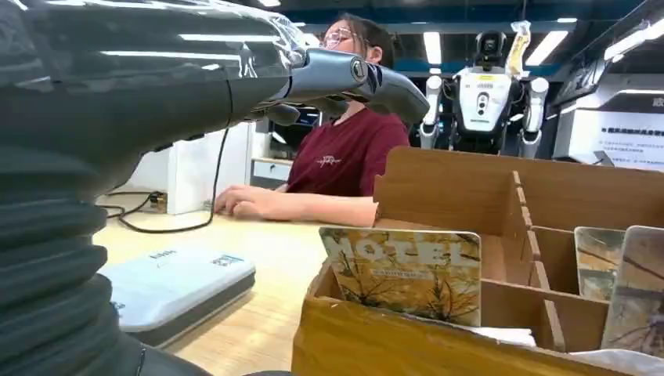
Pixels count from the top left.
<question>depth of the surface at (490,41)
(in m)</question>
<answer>1.925</answer>
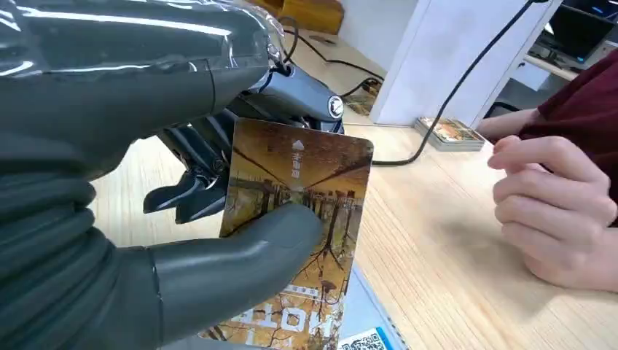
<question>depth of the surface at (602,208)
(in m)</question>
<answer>0.255</answer>
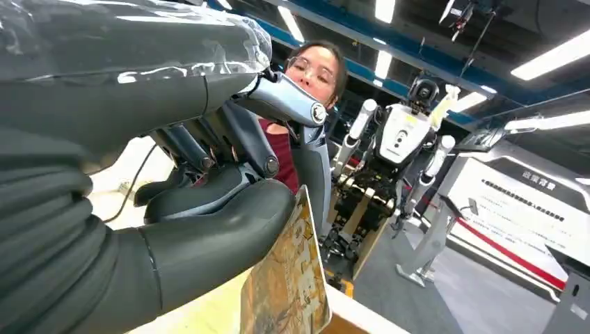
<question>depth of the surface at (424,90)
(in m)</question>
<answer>1.969</answer>
